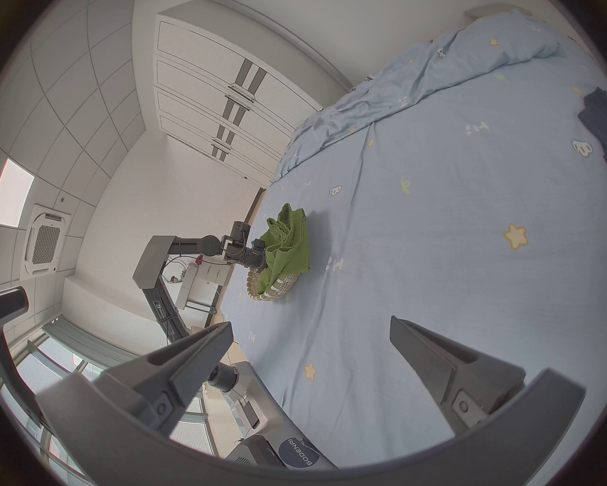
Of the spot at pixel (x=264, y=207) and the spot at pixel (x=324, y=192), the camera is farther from the spot at pixel (x=264, y=207).
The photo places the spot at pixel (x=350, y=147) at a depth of 22 inches.
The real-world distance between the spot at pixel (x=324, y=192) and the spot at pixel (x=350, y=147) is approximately 8 inches.
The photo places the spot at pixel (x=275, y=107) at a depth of 44 inches.
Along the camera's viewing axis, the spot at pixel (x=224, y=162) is 82 inches out.
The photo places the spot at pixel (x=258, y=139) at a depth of 60 inches.
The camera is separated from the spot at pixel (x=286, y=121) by 48 inches.
